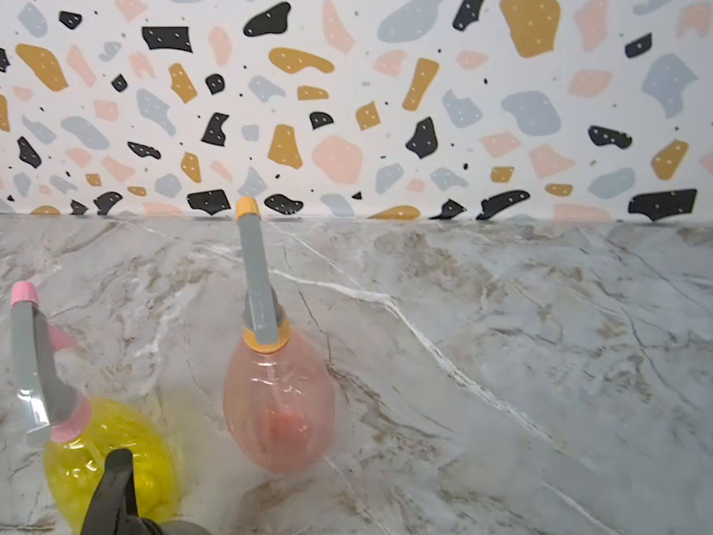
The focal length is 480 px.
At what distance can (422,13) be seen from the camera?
484 mm

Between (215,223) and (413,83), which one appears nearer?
(413,83)

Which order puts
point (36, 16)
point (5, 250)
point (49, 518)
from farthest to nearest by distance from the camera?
point (5, 250), point (36, 16), point (49, 518)

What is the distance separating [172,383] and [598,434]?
0.351 meters

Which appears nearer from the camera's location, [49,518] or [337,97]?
[49,518]

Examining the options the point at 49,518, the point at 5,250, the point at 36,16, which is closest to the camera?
the point at 49,518

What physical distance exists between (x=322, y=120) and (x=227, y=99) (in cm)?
10.7

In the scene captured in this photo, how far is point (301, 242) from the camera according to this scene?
0.568m

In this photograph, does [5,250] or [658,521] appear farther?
[5,250]

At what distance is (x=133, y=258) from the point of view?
54.5 centimetres

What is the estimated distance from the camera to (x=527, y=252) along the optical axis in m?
0.559

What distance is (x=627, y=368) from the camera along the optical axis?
465 mm

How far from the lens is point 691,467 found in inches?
16.06

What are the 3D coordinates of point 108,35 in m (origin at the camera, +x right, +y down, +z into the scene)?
(-0.264, -0.231, 0.481)

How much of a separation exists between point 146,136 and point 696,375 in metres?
0.572

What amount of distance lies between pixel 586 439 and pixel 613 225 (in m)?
0.273

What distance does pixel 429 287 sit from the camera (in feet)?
1.712

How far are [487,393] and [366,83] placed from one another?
0.301 meters

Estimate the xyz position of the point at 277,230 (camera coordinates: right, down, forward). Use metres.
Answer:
(-0.100, -0.042, 0.584)

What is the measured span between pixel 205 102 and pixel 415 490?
423 mm

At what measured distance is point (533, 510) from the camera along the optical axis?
14.78 inches

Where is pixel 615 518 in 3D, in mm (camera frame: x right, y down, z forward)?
(169, 162, 378)

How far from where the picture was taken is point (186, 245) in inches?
22.16
